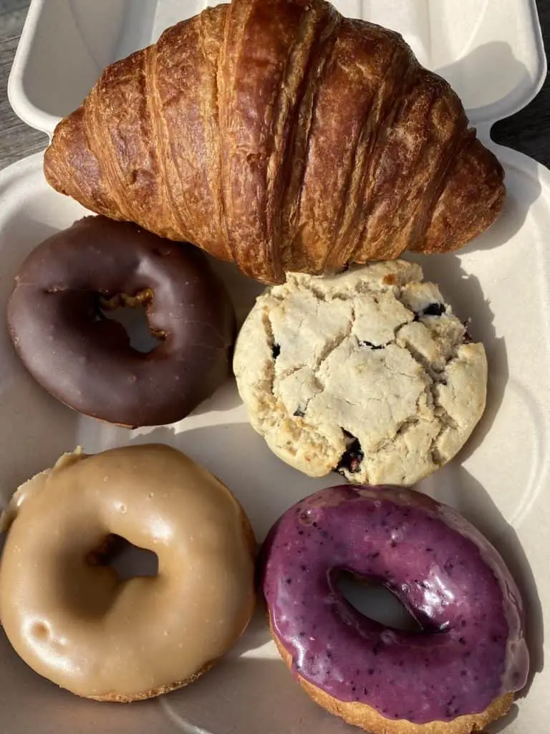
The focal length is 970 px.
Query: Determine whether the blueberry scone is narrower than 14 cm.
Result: yes
